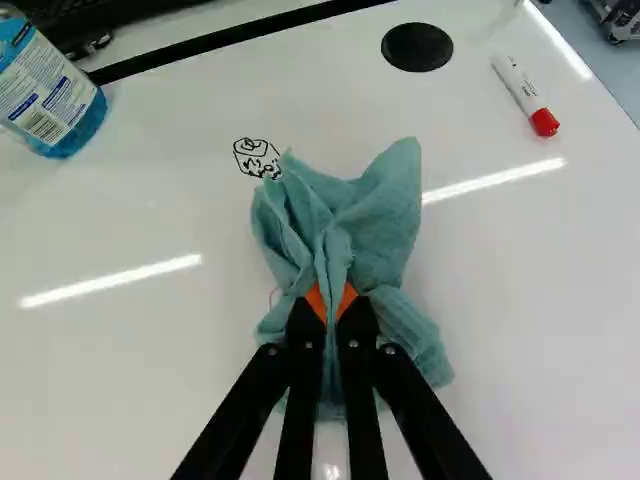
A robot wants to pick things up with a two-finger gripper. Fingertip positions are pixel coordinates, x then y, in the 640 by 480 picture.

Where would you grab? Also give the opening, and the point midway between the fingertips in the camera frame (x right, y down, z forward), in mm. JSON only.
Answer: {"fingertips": [[497, 92], [542, 92]], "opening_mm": 52, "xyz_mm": [219, -180, 264]}

